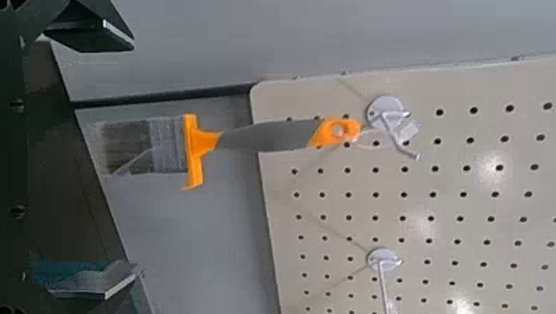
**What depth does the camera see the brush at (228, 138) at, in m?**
Roughly 0.267 m.

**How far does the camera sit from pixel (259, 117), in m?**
Roughly 0.321 m.

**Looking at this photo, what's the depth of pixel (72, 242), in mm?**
Roughly 399 mm.

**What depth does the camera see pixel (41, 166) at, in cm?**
Roughly 36.3 cm.

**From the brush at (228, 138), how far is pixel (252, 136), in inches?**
Roughly 0.9 in.

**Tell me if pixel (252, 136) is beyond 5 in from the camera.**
Yes.

